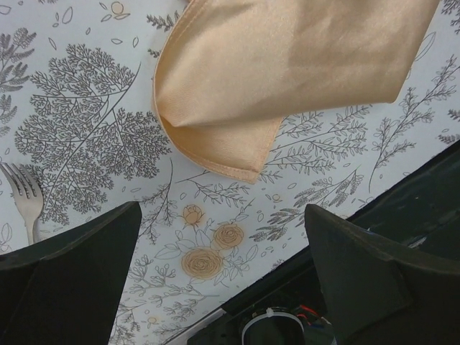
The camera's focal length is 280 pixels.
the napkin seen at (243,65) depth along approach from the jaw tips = 7 cm
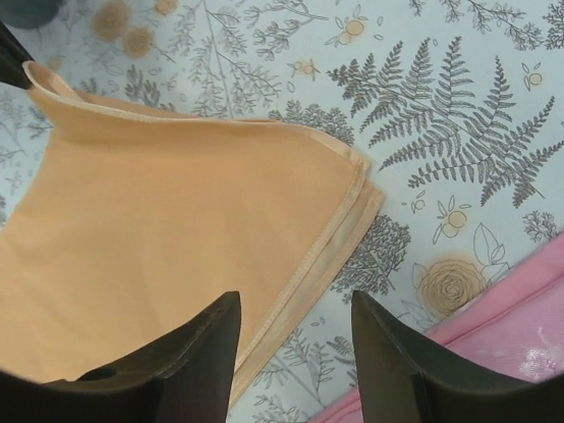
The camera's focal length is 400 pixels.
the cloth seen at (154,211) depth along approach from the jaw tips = 14 cm
